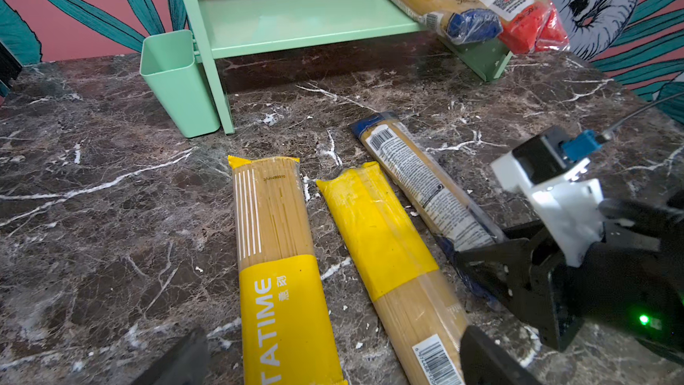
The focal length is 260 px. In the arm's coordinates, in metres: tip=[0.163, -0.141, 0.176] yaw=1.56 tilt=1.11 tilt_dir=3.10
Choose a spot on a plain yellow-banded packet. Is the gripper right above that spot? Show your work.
Plain yellow-banded packet: at (413, 293)
Spot straight below the gripper: (317, 375)
Gap right in the image ≈ 0.089 m
Gap up in the image ≈ 0.060 m
Image right, in the arm's axes = (cos(yaw), sin(yaw)) = (cos(1.56), sin(1.56)) = (0.011, 1.000)
Image up, in the arm's axes = (-sin(yaw), cos(yaw)) = (-1.000, 0.011)
Move = gap right * image right + gap up * image up = 0.089 * (0.011, 1.000) + 0.060 * (-1.000, 0.011) = (-0.059, 0.090) m
Goal = tip + move = (0.163, -0.141) + (-0.059, 0.090) = (0.104, -0.051) m
Length of the move = sqrt((-0.059)^2 + 0.090^2) = 0.108 m
Lined up (within 0.02 m)? 0.108 >= 0.02, so no
